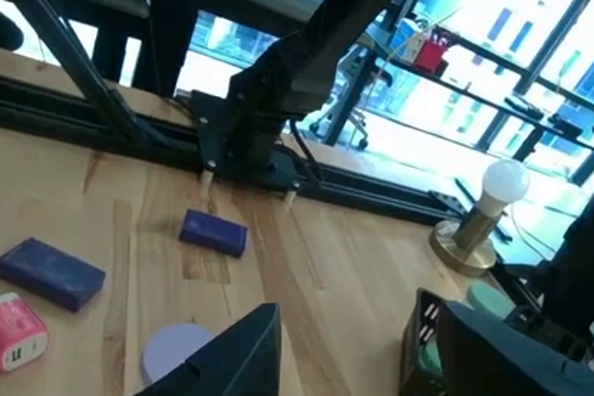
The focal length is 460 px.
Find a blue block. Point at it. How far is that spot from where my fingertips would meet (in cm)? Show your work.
Where the fingertips would meet: pixel (369, 317), depth ~ 10.9 cm
Blue block: pixel (35, 266), depth ~ 32.4 cm
Forward = object depth - fingertip depth = 32.4 - 10.9 = 21.5 cm
Right of the fingertips ~ -21.4 cm
Down from the fingertips ~ 0.1 cm
Total distance = sqrt(forward**2 + right**2 + down**2) = sqrt(21.5**2 + (-21.4)**2 + 0.1**2) = 30.3 cm
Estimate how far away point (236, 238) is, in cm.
45.3
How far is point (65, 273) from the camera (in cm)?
33.1
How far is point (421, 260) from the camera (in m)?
0.62
